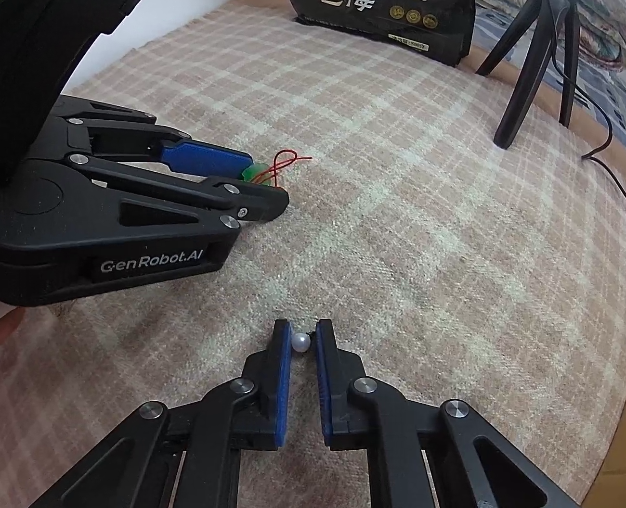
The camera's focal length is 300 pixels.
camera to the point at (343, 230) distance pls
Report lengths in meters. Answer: The camera is 0.149 meters from the point at (343, 230).
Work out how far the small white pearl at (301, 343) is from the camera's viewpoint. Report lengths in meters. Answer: Roughly 0.118 meters.
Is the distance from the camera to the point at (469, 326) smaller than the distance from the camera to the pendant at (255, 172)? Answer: Yes
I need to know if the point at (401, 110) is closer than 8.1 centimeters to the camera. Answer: No
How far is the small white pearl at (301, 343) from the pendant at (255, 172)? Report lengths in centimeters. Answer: It comes to 10.2 centimeters.
